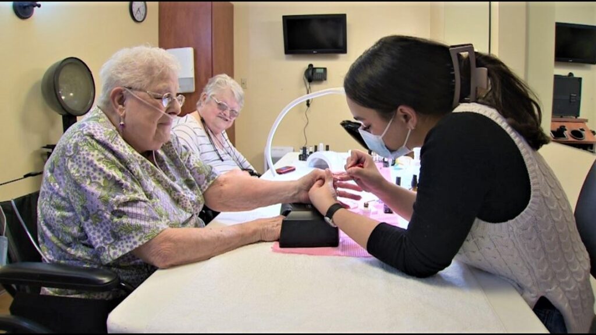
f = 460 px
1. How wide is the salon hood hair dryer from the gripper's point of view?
roughly 0.39 metres
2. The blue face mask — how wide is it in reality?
roughly 0.16 metres
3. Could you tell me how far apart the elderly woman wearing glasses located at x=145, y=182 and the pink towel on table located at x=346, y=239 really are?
roughly 0.59 metres
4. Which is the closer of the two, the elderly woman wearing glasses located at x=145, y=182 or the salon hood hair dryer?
the elderly woman wearing glasses
